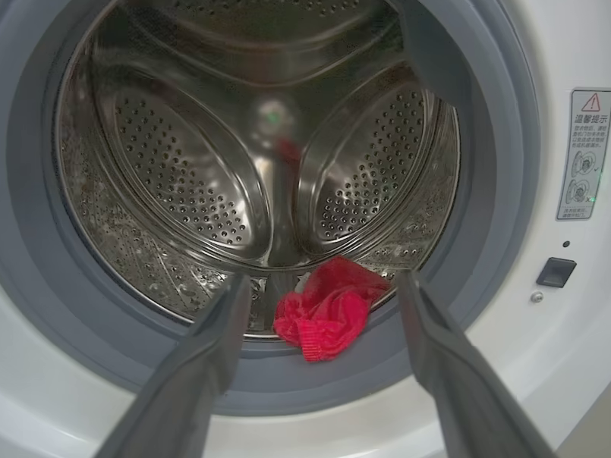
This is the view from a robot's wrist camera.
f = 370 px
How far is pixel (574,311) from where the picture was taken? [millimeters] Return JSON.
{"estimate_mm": 257}
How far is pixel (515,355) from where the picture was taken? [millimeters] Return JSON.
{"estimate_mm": 282}
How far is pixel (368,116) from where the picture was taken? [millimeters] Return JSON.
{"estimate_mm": 481}
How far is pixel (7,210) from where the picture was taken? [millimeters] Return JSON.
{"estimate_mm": 200}
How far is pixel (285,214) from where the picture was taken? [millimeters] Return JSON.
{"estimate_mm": 550}
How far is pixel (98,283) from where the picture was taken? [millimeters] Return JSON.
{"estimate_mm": 287}
